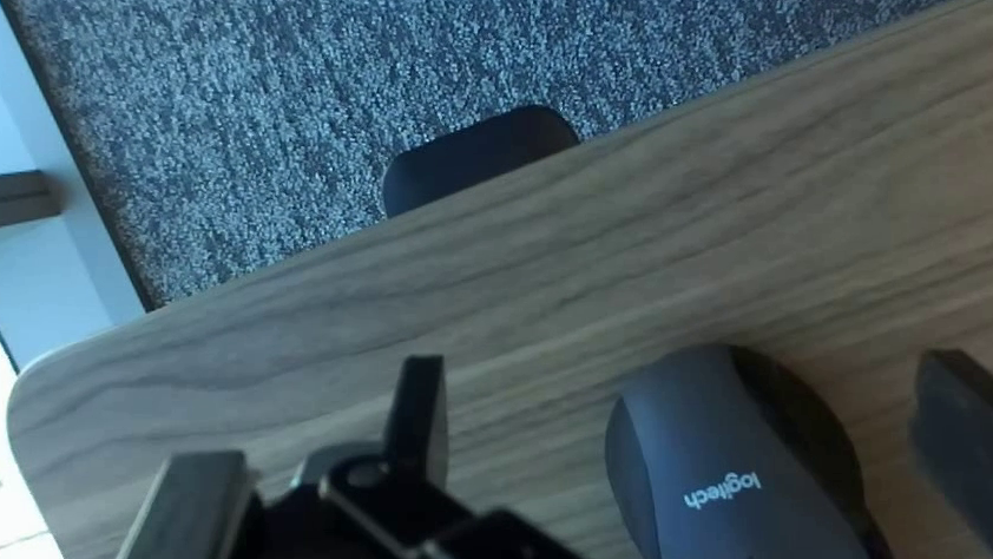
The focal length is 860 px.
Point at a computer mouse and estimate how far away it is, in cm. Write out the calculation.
Position in the image: (736, 481)
Edge pixels: (607, 472), (854, 449)
Size in pixels = sqrt((854 - 607)^2 + (472 - 449)^2) = 248 px
True size ≈ 7.1 cm
Distance = focal length * true size / size in pixels = 860 * 7.1 / 248 = 24.6 cm
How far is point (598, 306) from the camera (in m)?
0.262
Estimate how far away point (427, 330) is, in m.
0.272
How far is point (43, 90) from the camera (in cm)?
105.0
